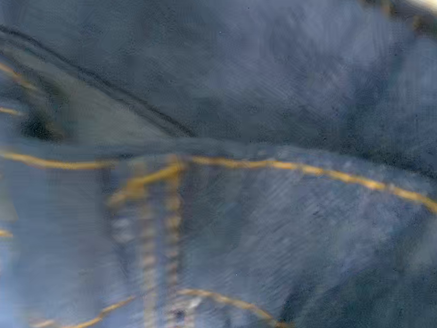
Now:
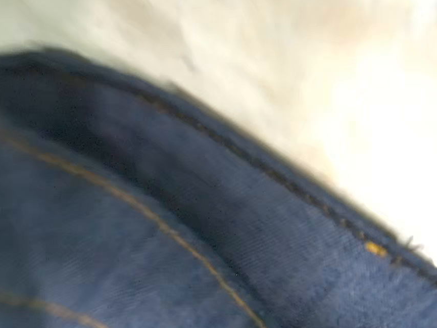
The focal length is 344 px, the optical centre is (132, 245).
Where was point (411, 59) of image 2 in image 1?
out of view
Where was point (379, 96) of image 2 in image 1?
out of view
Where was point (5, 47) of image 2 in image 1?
out of view
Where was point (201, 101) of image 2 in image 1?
out of view
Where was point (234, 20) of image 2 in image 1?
out of view
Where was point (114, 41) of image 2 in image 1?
out of view
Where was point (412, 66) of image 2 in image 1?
out of view
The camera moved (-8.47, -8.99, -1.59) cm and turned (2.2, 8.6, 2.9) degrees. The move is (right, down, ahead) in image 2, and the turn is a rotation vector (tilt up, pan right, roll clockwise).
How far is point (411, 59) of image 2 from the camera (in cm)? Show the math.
In image 1: out of view, so can't triangulate
Estimated depth ≈ 7.4 cm
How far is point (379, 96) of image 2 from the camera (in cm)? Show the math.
In image 1: out of view, so can't triangulate
Estimated depth ≈ 7.8 cm
